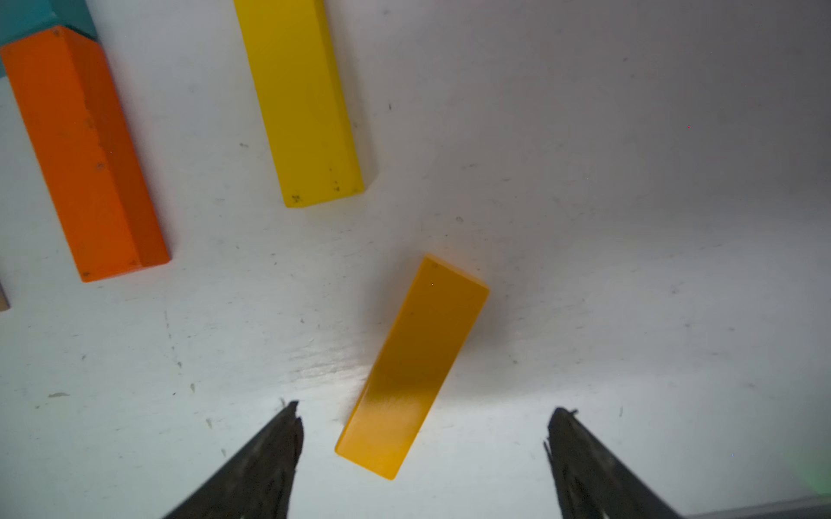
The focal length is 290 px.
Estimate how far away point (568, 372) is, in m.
0.135
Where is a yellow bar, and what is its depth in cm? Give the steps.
Location: (446, 296)
Opposite edges: (380, 352), (442, 383)
Apparent size = sqrt((442 - 380)^2 + (383 - 352)^2) = 69 px
True size: about 2.8 cm
Depth = focal length * true size / apparent size = 290 * 2.8 / 69 = 11.8 cm
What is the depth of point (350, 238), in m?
0.128
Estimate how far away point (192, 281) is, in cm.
13.3
